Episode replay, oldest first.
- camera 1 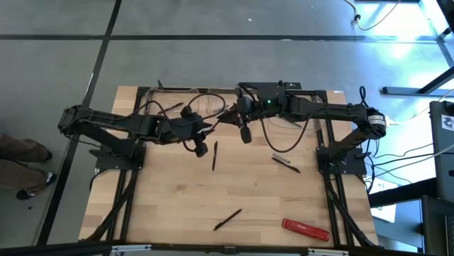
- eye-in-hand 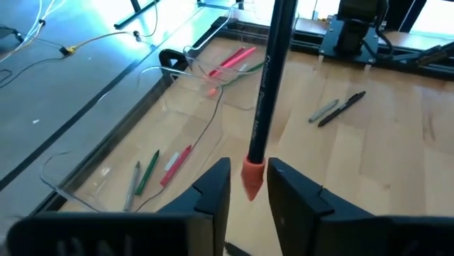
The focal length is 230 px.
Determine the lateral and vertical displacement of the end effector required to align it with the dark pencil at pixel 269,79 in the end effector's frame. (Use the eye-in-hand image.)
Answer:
Right 6 mm and up 43 mm
